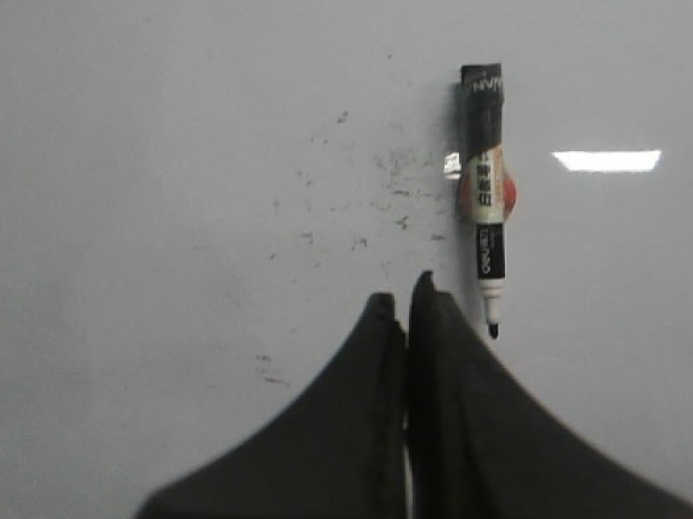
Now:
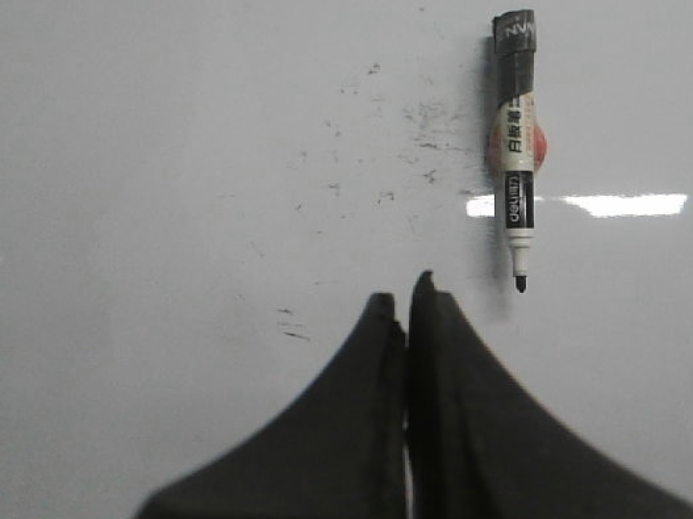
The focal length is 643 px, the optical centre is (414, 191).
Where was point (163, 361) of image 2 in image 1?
[145, 410]
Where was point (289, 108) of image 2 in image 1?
[261, 158]
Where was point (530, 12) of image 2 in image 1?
[498, 66]
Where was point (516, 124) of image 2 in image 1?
[485, 177]
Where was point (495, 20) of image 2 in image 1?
[463, 70]
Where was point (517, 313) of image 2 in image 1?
hidden
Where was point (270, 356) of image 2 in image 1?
[249, 402]
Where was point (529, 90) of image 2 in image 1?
[498, 143]
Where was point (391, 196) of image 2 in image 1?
[364, 243]
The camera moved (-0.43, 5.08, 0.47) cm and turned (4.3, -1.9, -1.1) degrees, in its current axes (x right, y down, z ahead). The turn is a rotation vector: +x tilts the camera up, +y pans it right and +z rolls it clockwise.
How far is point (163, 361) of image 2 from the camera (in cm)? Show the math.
Match in image 1: (145, 410)
Lens distortion: small
With the camera's turn undone = (145, 410) rotated by (-4.3, 1.9, 1.1) degrees = (158, 457)
Parallax in y = 457 - 361 = 96 px
Pixels from centre = 457 - 191 = 266 px
Depth = (focal length * move down - pixels from centre * move ahead) / parallax = (643 * 5.08 - 266 * 0.47) / 96 = (3266.44 - 125.02) / 96 = 3141.42 / 96 = 32.7 cm
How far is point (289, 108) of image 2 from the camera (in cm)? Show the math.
Match in image 1: (261, 158)
Lens distortion: small
With the camera's turn undone = (261, 158) rotated by (-4.3, 1.9, 1.1) degrees = (284, 204)
Parallax in y = 204 - 108 = 96 px
Pixels from centre = 204 - 191 = 13 px
Depth = (focal length * move down - pixels from centre * move ahead) / parallax = (643 * 5.08 - 13 * 0.47) / 96 = (3266.44 - 6.11) / 96 = 3260.33 / 96 = 34.0 cm
